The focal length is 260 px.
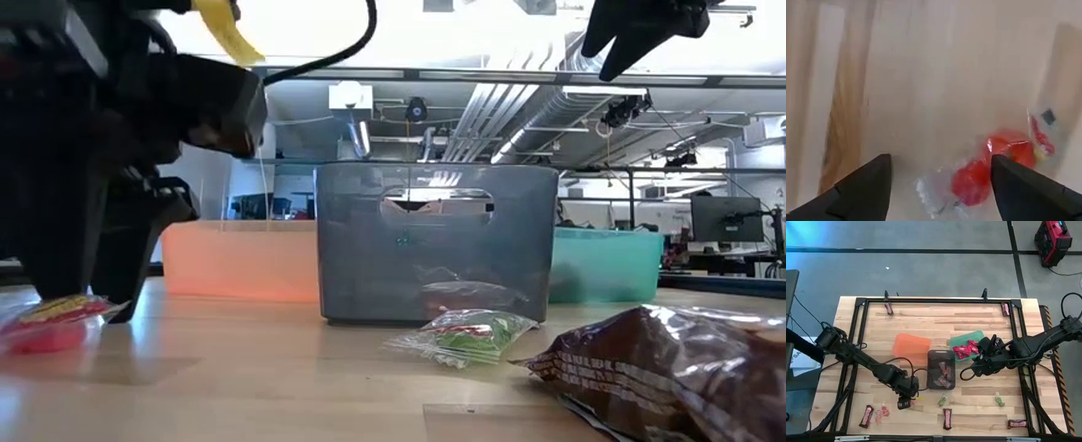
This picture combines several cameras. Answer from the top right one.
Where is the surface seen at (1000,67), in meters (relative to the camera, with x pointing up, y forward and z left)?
(0.020, 0.118, -0.030)

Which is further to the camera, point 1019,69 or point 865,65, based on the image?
point 1019,69

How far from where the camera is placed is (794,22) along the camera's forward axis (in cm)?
9.1

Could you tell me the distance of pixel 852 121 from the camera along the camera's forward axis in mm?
102

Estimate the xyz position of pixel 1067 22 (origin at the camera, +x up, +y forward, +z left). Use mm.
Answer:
(41, 125, -63)

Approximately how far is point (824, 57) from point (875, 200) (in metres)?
0.057

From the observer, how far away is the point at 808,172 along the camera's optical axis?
0.328 feet

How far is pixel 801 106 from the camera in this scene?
0.315 ft

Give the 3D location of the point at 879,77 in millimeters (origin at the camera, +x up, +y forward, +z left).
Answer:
(13, 103, 22)

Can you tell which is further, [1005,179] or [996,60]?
[996,60]

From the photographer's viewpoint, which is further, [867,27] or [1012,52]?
[1012,52]

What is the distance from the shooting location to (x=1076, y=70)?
13.1 centimetres

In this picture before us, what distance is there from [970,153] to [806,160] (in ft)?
0.235

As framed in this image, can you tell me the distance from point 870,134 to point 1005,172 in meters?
0.055

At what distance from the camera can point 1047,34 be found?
4.85 inches

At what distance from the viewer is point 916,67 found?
0.107 m

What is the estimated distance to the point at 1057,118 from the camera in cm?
13.2

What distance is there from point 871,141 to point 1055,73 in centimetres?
9.3

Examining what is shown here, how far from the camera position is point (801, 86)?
0.095 m

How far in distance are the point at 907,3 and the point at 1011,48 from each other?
0.050m

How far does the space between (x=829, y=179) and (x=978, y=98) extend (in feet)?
0.243
